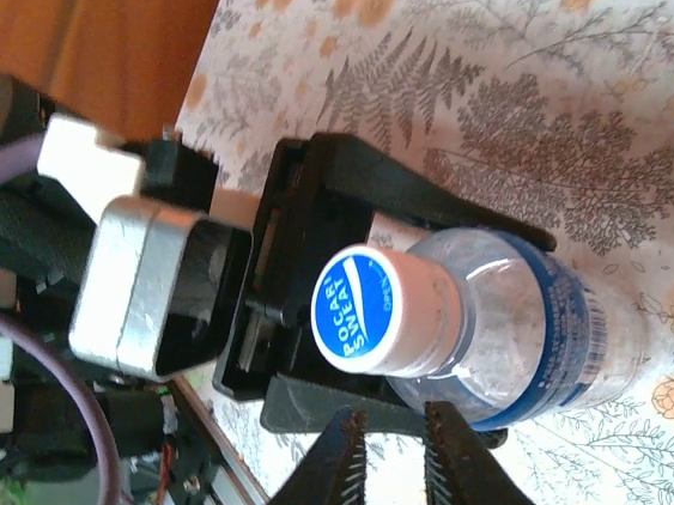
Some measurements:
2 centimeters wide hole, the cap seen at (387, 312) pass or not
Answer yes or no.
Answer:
no
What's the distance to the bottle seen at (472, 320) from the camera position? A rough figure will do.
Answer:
12 centimeters
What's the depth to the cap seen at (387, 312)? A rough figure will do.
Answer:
10 centimeters
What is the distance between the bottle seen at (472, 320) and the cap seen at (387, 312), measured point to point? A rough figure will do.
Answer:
3 centimeters
